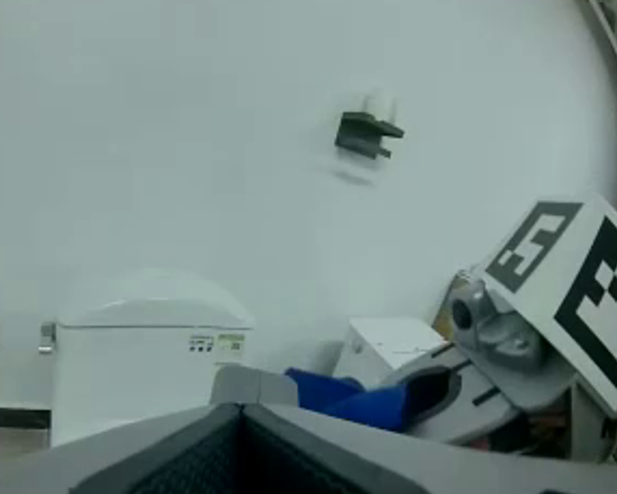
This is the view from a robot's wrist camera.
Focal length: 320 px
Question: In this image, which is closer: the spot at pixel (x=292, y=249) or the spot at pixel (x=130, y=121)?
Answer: The spot at pixel (x=130, y=121)

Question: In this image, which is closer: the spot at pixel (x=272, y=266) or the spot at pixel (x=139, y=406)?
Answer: The spot at pixel (x=139, y=406)

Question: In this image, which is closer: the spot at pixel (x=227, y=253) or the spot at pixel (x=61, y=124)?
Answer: The spot at pixel (x=61, y=124)

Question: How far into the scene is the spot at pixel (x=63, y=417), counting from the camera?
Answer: About 422 millimeters

